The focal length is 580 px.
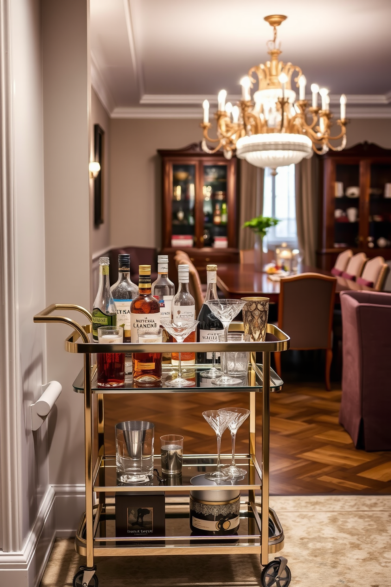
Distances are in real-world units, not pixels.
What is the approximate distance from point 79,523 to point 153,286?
39.3 inches

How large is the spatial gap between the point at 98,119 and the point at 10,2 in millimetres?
4957

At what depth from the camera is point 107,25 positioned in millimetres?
4523

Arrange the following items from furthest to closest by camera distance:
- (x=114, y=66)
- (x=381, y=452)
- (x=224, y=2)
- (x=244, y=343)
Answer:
(x=114, y=66)
(x=224, y=2)
(x=381, y=452)
(x=244, y=343)

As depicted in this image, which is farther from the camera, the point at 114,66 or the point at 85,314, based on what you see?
the point at 114,66

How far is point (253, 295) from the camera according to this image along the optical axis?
4332mm

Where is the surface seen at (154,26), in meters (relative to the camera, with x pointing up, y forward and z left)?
(2.18, 4.71, 0.33)

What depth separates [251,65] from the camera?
5.89 metres

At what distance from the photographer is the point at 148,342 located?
1.76 m

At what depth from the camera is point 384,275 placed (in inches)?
179

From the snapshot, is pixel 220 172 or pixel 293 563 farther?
pixel 220 172

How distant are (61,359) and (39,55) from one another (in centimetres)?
111

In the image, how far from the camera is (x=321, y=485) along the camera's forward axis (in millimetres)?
2711

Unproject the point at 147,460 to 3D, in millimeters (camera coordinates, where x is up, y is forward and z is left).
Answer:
(-570, 1964, 163)

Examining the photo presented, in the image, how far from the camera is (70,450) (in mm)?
2250

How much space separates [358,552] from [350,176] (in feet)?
20.3

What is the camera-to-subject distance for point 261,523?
5.93 feet

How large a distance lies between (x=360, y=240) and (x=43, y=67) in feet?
20.0

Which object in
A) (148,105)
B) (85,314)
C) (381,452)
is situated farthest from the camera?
(148,105)

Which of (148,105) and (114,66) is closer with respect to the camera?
(114,66)

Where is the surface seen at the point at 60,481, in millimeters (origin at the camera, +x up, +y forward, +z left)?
(-735, 2252, 529)

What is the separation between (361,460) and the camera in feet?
9.91

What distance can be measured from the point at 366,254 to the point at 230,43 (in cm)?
354
